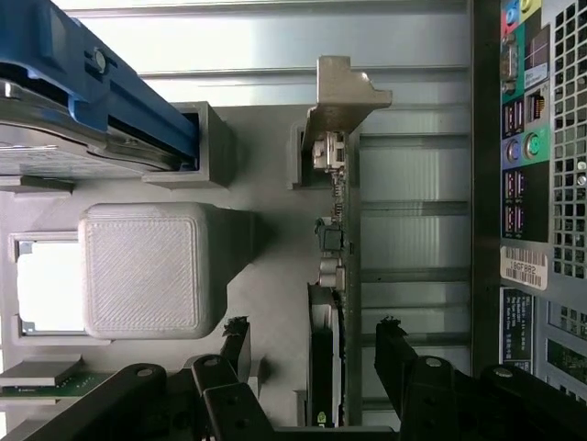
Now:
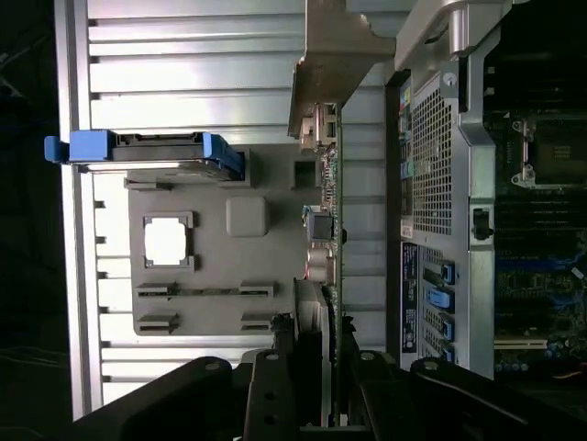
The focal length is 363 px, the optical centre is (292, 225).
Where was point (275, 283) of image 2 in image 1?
[263, 363]
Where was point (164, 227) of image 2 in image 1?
[54, 261]
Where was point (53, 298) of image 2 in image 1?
hidden
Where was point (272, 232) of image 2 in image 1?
[259, 269]
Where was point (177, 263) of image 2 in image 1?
[81, 327]
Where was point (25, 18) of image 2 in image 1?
out of view
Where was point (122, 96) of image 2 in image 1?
out of view
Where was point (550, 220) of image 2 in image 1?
out of view
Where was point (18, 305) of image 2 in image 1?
out of view
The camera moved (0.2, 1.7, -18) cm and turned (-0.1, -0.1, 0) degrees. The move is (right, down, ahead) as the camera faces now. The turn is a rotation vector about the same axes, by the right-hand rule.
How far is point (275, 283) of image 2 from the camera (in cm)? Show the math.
Match in image 1: (263, 363)
Lens distortion: small
With the camera's turn undone = (263, 363) rotated by (0.1, 0.1, 0) degrees = (264, 362)
Parallax in y = 362 - 283 = 79 px
Pixels from centre = 362 - 225 = 137 px
Depth = (focal length * move down - pixels from centre * move ahead) / parallax = (363 * 1.7 - 137 * (-18)) / 79 = (617.1 - (-2466)) / 79 = 3083.1 / 79 = 39.0 cm
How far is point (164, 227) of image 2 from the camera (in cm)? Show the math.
Match in image 1: (54, 261)
Lens distortion: small
With the camera's turn undone = (54, 261) rotated by (0.1, 0.1, 0) degrees = (55, 260)
Parallax in x = 55 - 164 = -109 px
Pixels from centre = 55 - 292 = -237 px
Depth = (focal length * move right - pixels from centre * move ahead) / parallax = (363 * 0.2 - (-237) * (-18)) / (-109) = (72.6 - 4266) / (-109) = -4193.4 / (-109) = 38.5 cm
